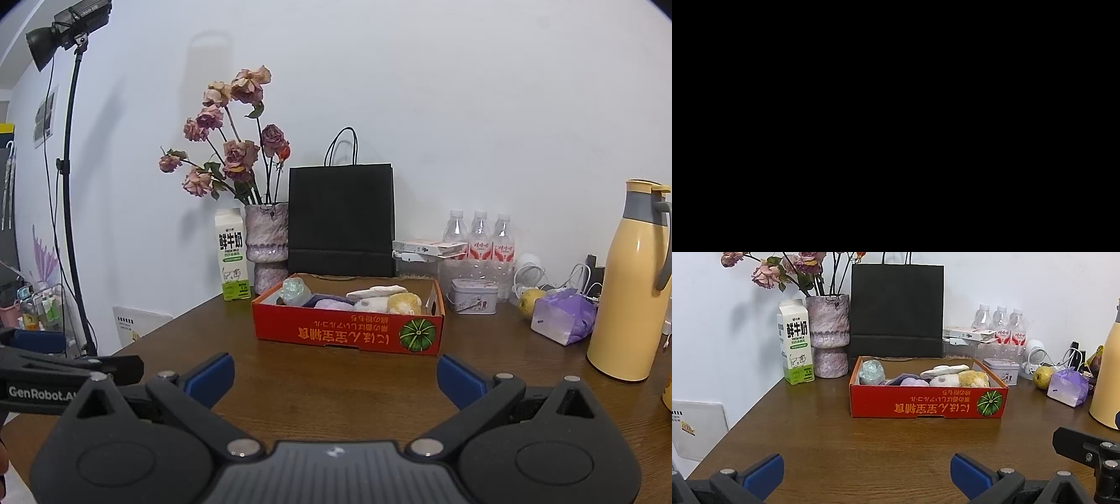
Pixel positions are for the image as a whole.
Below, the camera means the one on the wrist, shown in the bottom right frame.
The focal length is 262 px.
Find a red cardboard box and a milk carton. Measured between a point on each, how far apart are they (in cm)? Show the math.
Red cardboard box: pixel (926, 406), depth ≈ 51.1 cm
Milk carton: pixel (795, 342), depth ≈ 68.9 cm
Difference across the image ≈ 35.3 cm
Depth difference = 68.9 - 51.1 = 17.8 cm
Total distance = √(difference across the image² + depth difference²) = √(35.3² + 17.8²) = 39.5 cm
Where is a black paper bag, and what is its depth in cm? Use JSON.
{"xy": [897, 311], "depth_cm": 68.3}
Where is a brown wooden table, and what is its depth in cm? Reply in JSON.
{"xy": [869, 448], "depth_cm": 43.2}
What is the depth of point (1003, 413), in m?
0.54
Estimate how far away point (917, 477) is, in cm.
35.9
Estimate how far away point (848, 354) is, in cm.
77.7
